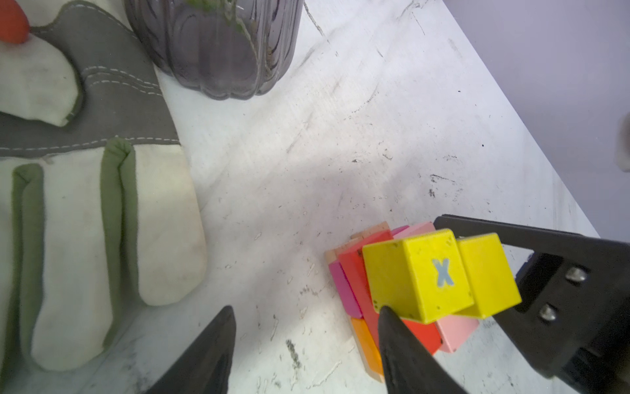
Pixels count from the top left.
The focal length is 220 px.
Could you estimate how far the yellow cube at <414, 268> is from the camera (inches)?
The depth of the yellow cube at <414, 268> is 3.3 inches.
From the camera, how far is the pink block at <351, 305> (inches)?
Along the camera's viewing axis, the pink block at <351, 305> is 4.9 inches out.
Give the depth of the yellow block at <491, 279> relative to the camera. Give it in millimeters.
Measured from the camera, the yellow block at <491, 279> is 98 millimeters away.
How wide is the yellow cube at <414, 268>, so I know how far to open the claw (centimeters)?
A gripper closing on the yellow cube at <414, 268> needs an opening of about 4.0 centimeters.
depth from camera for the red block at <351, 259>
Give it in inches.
In this image, the depth of the red block at <351, 259> is roughly 4.4 inches.
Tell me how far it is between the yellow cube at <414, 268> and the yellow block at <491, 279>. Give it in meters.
The estimated distance from the yellow block at <491, 279> to the yellow cube at <414, 268> is 0.043 meters.
